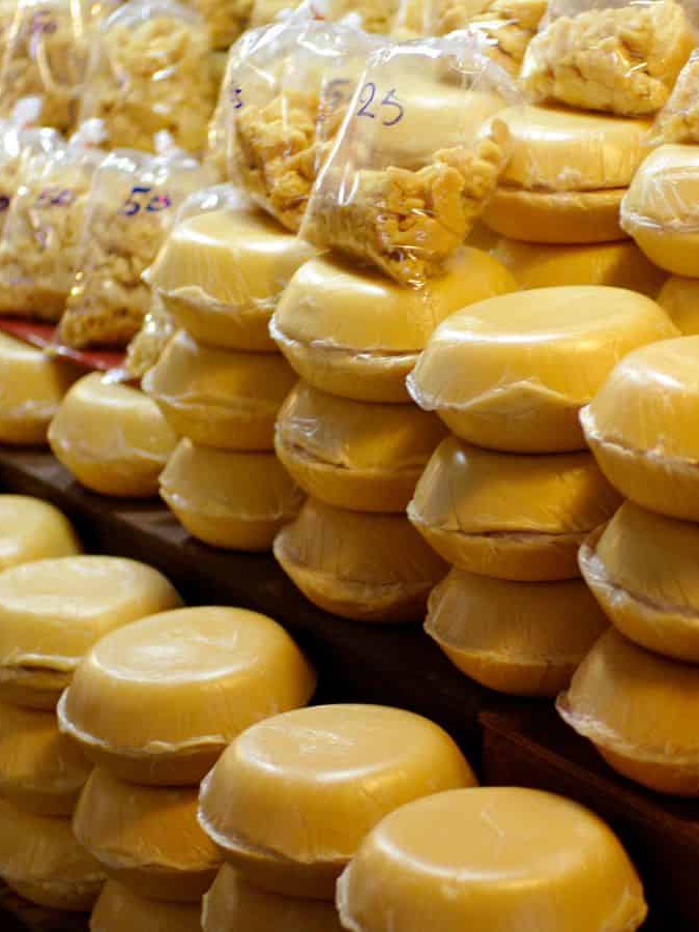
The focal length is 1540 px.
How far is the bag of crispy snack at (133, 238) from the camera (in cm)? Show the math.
Opposite edges: (161, 156), (71, 348)
Physical size ~ 36.4 cm
Size in the image = sqrt((161 - 71)**2 + (348 - 156)**2) = 212 px
Depth = focal length * physical size / size in the image = 1540 * 36.4 / 212 = 264.4 cm
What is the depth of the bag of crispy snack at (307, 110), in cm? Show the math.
Opposite edges: (350, 23), (264, 212)
Physical size ~ 28.7 cm
Size in the image = sqrt((350 - 264)**2 + (212 - 23)**2) = 208 px
Depth = focal length * physical size / size in the image = 1540 * 28.7 / 208 = 212.5 cm
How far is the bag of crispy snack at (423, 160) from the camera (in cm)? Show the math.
Opposite edges: (469, 36), (368, 267)
Physical size ~ 30.7 cm
Size in the image = sqrt((469 - 368)**2 + (267 - 36)**2) = 252 px
Depth = focal length * physical size / size in the image = 1540 * 30.7 / 252 = 187.6 cm
